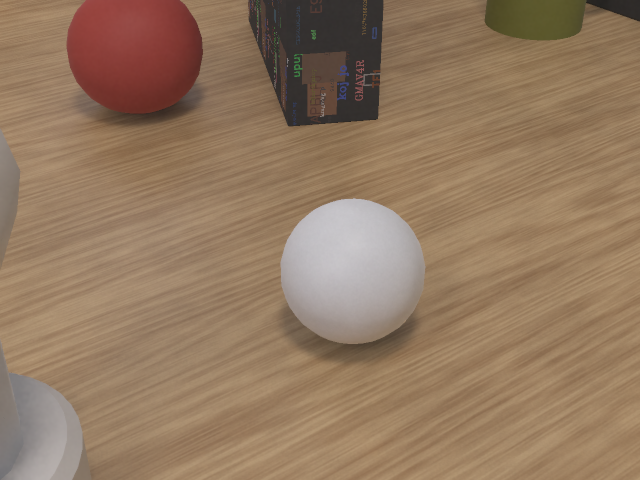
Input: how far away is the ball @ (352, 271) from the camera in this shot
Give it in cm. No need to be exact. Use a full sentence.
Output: Seen from the camera, the ball @ (352, 271) lies at a depth of 32 cm.
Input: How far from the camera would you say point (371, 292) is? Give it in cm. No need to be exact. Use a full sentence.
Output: The distance from the camera to point (371, 292) comes out to 32 cm.
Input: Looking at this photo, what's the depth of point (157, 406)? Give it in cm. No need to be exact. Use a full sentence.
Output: Point (157, 406) appears at a camera distance of 33 cm.
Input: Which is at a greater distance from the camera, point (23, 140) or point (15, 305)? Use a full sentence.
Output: Of point (23, 140) and point (15, 305), the more remote from the camera is point (23, 140).
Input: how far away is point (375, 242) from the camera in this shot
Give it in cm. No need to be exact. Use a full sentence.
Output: Point (375, 242) appears at a camera distance of 32 cm.
